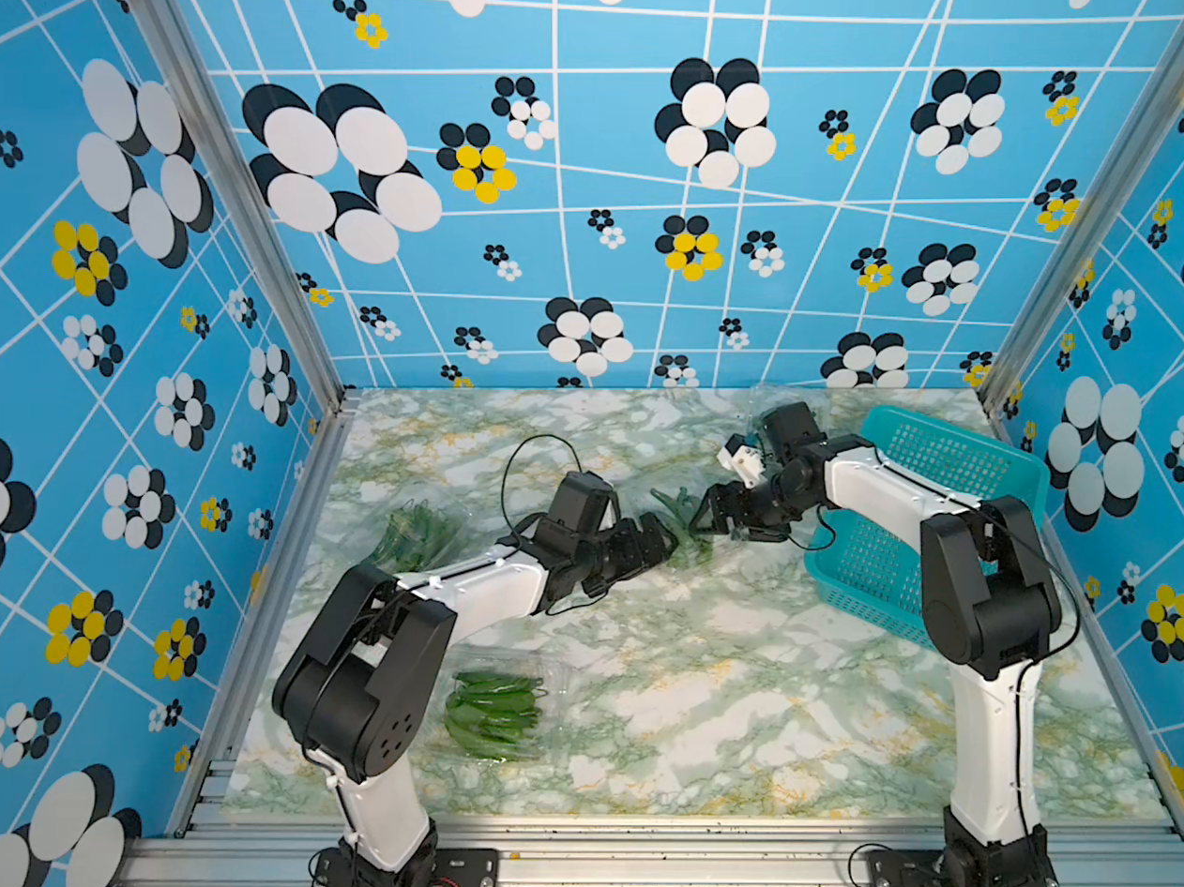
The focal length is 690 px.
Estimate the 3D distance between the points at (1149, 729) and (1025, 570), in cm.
54.6
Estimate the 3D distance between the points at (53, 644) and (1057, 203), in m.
1.326
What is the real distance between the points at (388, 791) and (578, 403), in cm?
75.3
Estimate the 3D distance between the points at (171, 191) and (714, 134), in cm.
67.7
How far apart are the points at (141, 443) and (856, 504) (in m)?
0.793
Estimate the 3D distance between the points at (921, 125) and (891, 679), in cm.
72.6
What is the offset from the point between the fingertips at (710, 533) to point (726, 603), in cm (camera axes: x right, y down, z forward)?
2.0, 9.7, -2.0
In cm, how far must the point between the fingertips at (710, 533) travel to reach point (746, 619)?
12.9
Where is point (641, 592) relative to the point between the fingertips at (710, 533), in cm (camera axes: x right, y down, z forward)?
-10.0, 8.4, -0.5
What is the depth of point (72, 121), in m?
0.712
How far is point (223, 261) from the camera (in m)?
0.949
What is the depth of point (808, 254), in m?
1.059
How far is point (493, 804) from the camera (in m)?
0.808
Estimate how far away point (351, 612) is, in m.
0.506
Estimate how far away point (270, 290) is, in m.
1.048
